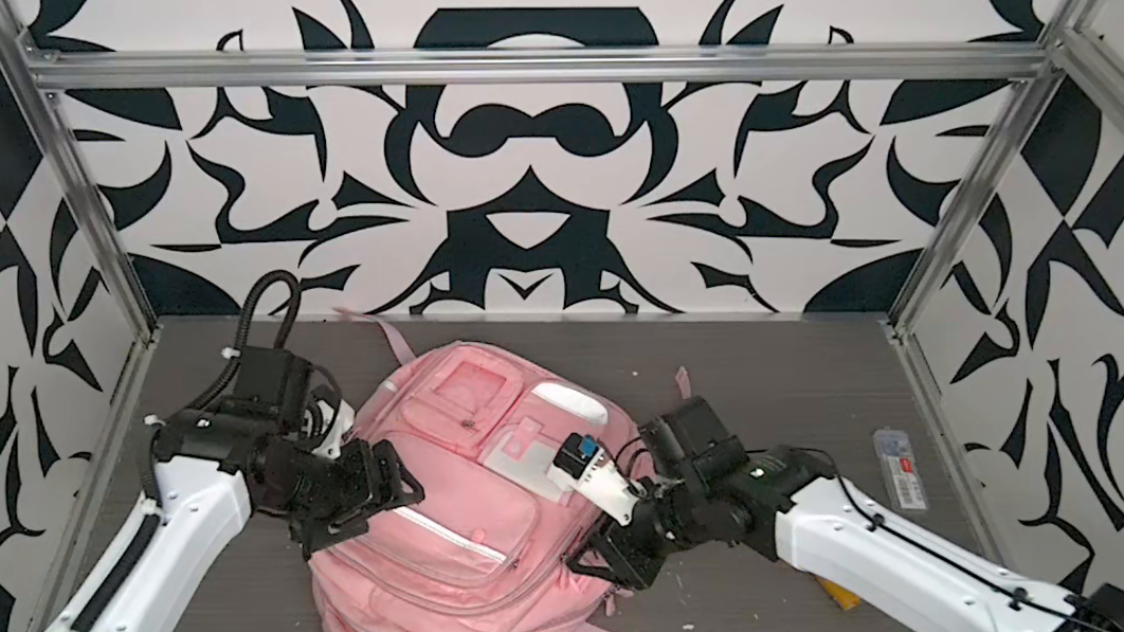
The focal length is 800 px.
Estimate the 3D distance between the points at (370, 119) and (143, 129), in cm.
29.6
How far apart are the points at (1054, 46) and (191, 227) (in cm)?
112.5
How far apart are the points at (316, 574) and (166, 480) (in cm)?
36.0
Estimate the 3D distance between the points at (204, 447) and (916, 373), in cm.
109.9
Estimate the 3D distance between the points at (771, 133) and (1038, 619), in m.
0.764
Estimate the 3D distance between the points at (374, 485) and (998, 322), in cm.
87.2
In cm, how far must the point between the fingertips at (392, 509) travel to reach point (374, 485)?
10.1
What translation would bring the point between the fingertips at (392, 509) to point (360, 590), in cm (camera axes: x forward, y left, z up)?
4.2, 3.9, -9.2
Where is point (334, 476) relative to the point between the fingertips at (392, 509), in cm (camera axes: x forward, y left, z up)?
-9.8, 3.9, 4.3
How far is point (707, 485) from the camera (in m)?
0.659
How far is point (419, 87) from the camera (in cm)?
99.2
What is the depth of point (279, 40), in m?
0.950
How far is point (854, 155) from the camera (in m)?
1.083
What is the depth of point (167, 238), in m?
1.171
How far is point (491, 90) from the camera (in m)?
1.006
